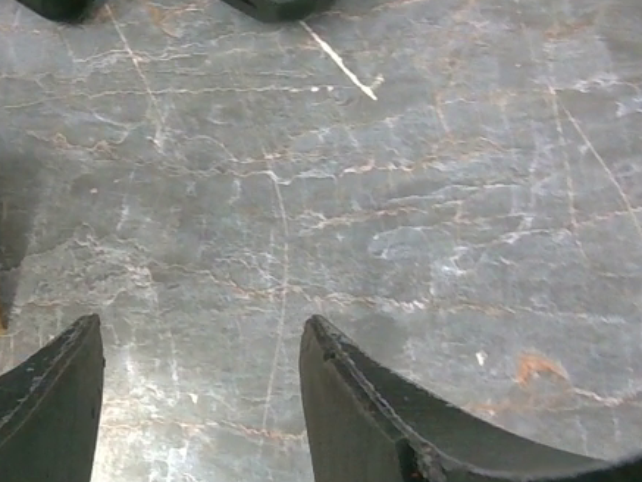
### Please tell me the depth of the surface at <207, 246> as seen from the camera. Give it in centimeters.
28.9

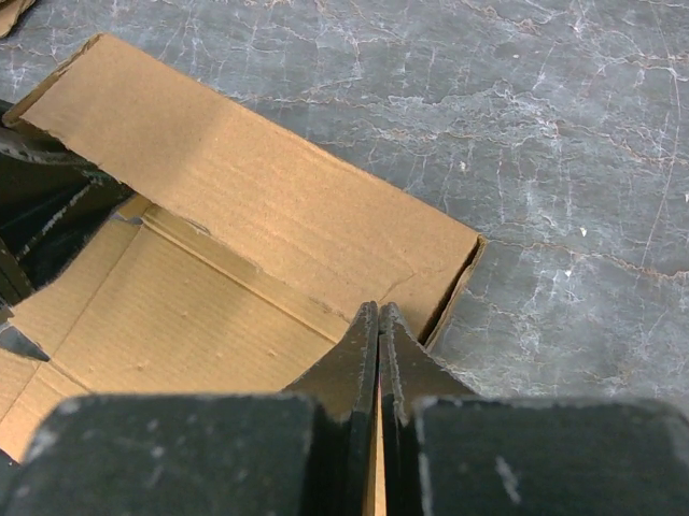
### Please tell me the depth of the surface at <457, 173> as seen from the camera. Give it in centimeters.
25.3

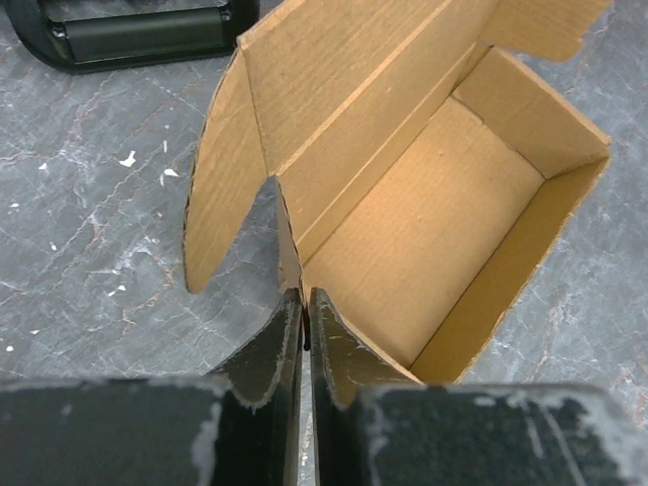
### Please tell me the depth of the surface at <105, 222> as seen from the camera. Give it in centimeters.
24.3

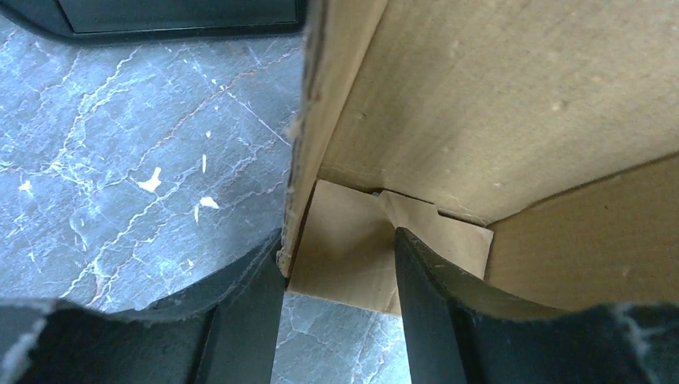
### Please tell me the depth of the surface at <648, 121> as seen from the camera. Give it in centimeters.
8.6

